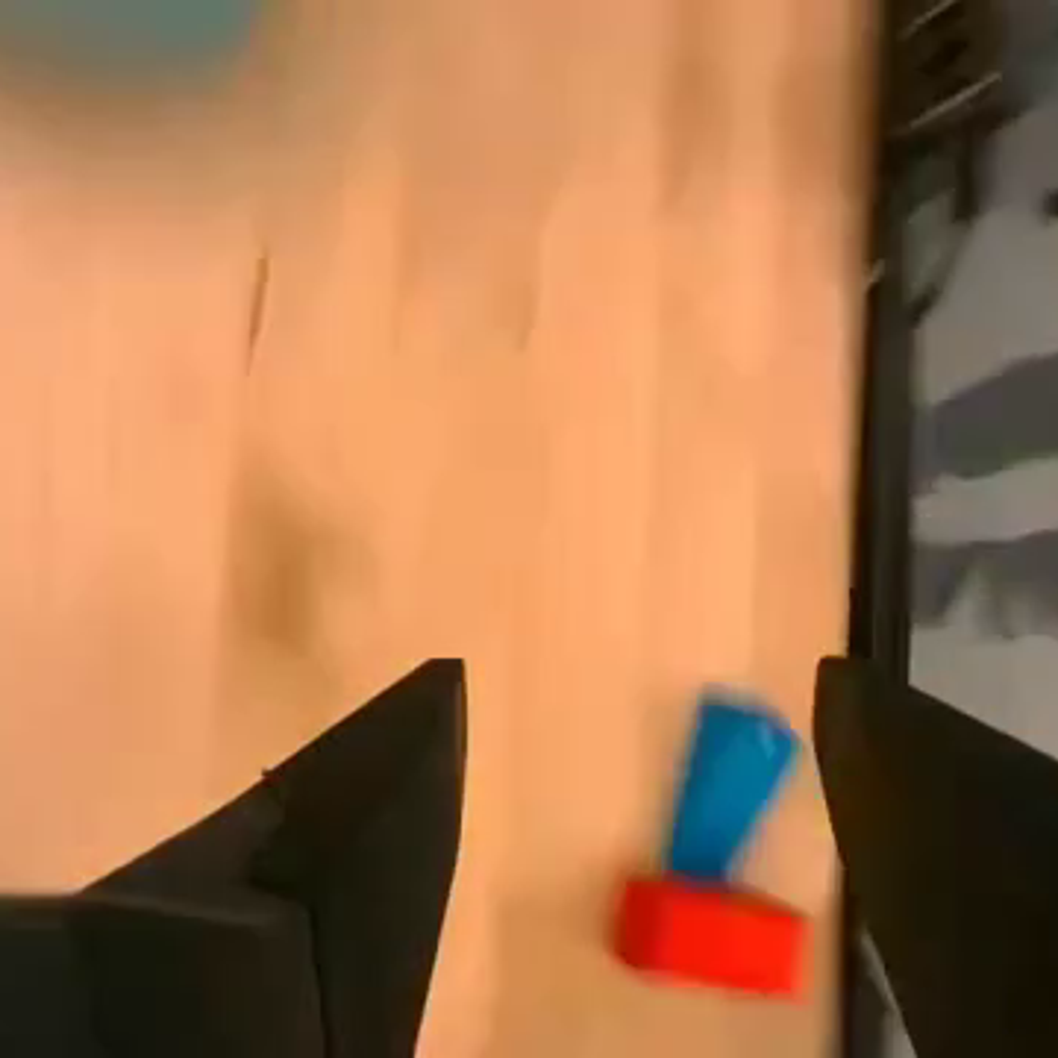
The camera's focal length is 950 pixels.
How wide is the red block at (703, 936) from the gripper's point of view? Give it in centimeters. 3.2 centimeters
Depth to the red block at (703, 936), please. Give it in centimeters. 33.8 centimeters
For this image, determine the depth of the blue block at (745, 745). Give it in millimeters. 361 millimeters
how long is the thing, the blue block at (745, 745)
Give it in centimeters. 6.9 centimeters
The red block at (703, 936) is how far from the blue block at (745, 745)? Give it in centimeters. 7.0 centimeters
